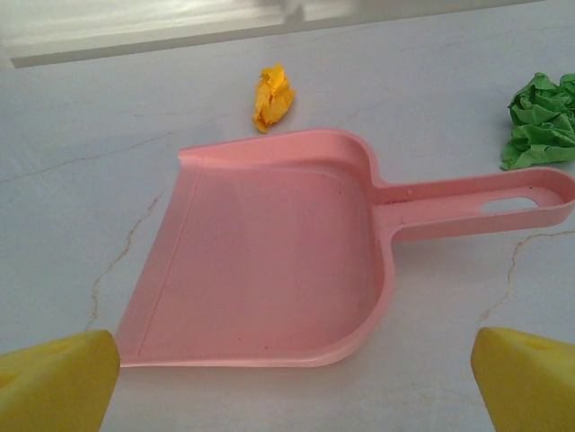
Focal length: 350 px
Horizontally in the image, the pink dustpan is, relative to the green scrap located at (542, 120), to the left.
the on-screen vertical direction for getting the green scrap located at (542, 120) to the pink dustpan is down
If the orange scrap located at (272, 97) were picked up and set down at the green scrap located at (542, 120), it would have traveled across the image to the right.
For the orange scrap located at (272, 97) versus the pink dustpan in the camera frame, the vertical direction is up.
